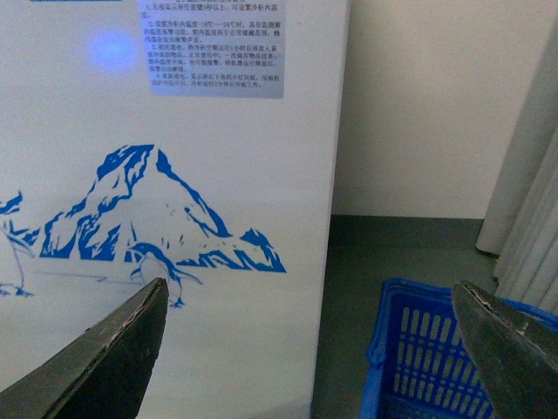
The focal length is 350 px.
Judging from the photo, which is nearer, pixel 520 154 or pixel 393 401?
pixel 393 401

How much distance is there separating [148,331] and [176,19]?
0.230 m

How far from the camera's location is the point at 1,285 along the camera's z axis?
0.374 meters

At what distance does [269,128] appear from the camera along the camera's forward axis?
0.278 metres

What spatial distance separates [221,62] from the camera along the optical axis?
255 millimetres

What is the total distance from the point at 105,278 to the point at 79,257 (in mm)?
33

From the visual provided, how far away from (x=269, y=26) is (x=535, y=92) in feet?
2.559

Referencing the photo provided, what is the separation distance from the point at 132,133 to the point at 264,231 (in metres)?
0.142

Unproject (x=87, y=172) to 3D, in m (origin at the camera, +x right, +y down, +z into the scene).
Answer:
(-0.170, -0.037, 0.306)

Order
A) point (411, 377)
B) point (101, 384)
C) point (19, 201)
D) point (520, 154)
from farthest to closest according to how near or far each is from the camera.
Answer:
1. point (520, 154)
2. point (411, 377)
3. point (19, 201)
4. point (101, 384)

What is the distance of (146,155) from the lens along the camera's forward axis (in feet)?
0.969

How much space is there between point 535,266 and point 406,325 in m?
0.347

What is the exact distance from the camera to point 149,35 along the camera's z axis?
247mm

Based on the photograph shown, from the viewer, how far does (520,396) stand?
76 millimetres

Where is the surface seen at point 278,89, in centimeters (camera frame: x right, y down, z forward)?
(0.0, -9.4, 26.3)

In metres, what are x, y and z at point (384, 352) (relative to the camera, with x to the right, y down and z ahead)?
(0.148, 0.193, 0.483)

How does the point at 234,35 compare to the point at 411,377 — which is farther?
the point at 411,377

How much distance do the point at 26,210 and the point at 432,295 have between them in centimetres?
55.7

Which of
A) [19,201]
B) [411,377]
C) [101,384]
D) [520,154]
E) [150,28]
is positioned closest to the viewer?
[101,384]

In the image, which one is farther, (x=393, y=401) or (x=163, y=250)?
(x=393, y=401)

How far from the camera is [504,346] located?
0.259 ft

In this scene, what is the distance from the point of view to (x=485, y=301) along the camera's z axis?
0.086 m

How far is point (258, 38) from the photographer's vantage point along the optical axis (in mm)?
246
